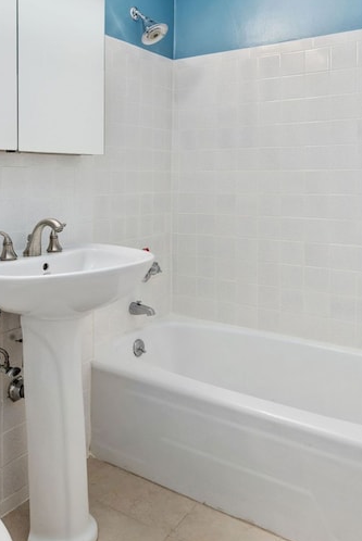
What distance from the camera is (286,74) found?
2.33m

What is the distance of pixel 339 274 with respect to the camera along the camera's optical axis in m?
2.35

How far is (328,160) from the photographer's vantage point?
2.29 m

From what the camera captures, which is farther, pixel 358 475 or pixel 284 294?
pixel 284 294

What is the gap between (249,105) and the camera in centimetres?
245

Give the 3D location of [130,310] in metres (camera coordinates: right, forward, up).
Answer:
(-0.23, 2.47, -0.17)

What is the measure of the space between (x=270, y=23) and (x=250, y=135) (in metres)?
0.54

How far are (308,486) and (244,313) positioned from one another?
0.96 meters

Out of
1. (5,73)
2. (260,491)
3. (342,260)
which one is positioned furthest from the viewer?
(342,260)

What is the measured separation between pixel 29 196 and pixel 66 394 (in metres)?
0.70

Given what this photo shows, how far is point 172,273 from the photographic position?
2.83m

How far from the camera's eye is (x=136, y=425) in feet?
7.18

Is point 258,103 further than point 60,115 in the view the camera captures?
Yes

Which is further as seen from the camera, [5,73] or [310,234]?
[310,234]

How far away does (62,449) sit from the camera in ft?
5.71

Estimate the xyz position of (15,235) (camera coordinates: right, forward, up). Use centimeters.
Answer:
(-58, 183, 13)

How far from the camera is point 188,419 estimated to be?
6.68 feet

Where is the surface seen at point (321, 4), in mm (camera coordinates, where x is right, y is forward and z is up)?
(633, 2201, 1190)

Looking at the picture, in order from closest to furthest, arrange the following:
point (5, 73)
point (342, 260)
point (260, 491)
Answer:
point (5, 73), point (260, 491), point (342, 260)

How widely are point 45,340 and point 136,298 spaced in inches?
37.1

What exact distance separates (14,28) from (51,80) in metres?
0.22

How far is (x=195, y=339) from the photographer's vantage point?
8.91ft

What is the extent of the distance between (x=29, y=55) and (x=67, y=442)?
1259 mm
